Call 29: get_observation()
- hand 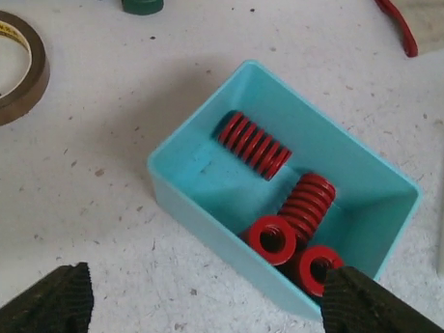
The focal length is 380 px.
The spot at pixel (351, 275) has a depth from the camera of 8.4 cm.
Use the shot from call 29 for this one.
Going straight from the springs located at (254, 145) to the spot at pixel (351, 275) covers 19.7 cm.
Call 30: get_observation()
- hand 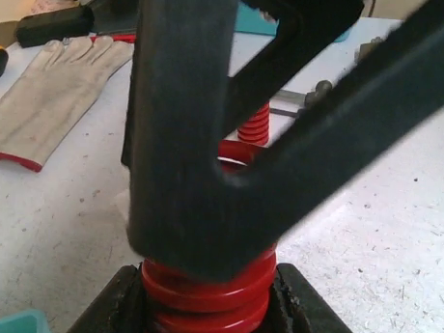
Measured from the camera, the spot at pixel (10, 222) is 33.3 cm away.
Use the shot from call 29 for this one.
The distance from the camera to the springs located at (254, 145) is 27.7 cm.
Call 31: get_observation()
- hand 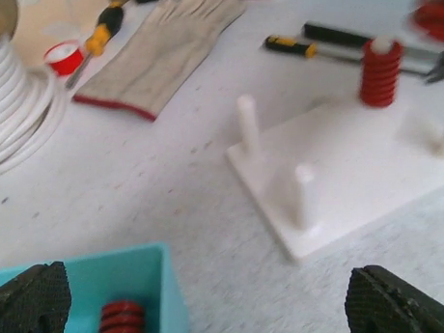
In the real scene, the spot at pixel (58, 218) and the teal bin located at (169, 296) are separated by 18.2 cm, point to point.
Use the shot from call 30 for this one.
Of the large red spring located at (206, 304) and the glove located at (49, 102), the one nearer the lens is the large red spring.
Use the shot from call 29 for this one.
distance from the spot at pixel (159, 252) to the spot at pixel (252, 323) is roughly 8.0 cm
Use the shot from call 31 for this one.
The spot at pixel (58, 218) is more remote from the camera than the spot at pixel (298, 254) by 8.0 cm.
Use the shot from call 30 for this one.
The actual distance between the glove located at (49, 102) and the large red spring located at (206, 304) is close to 41.6 cm.
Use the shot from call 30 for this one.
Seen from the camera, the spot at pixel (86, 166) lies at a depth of 37.8 cm.
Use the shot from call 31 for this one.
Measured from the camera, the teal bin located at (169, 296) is 20.3 cm away.
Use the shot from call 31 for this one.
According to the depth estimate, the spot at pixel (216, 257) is 28.4 cm from the camera.
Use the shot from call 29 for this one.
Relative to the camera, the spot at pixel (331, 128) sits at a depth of 25.0 cm.
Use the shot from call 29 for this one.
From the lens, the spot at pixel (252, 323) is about 26.0 cm away.
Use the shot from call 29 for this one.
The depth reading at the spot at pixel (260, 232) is 23.0 cm.
